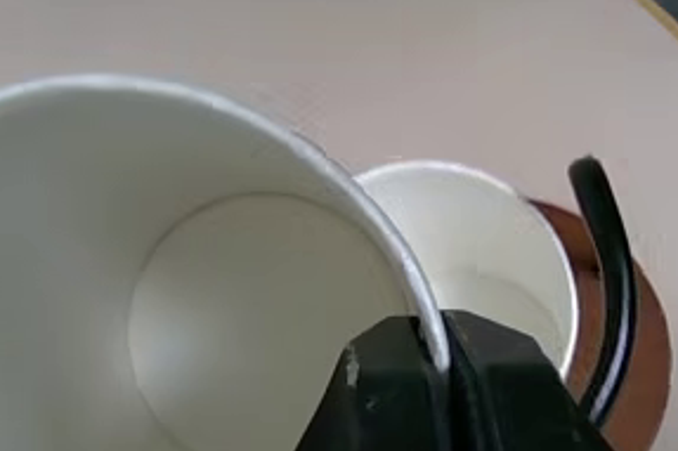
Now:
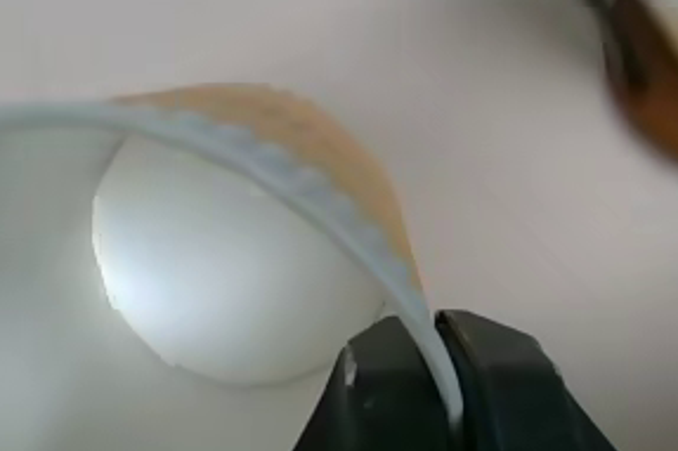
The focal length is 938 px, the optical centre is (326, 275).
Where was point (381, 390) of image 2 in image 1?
on the gripper
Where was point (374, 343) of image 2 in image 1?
on the gripper
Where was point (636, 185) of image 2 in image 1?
out of view
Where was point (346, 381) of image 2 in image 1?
on the gripper
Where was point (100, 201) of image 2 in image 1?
moved
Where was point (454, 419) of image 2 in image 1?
on the gripper
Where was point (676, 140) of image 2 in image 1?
hidden
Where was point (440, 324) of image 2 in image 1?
on the gripper
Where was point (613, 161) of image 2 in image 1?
out of view
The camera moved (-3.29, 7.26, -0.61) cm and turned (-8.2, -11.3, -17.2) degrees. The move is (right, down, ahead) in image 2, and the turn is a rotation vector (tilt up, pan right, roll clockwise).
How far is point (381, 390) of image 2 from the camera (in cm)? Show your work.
In image 1: it moves with the camera, so can't triangulate
Depth by eye ~ 7.5 cm
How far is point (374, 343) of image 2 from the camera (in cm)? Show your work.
In image 1: it moves with the camera, so can't triangulate
Depth by eye ~ 8.3 cm
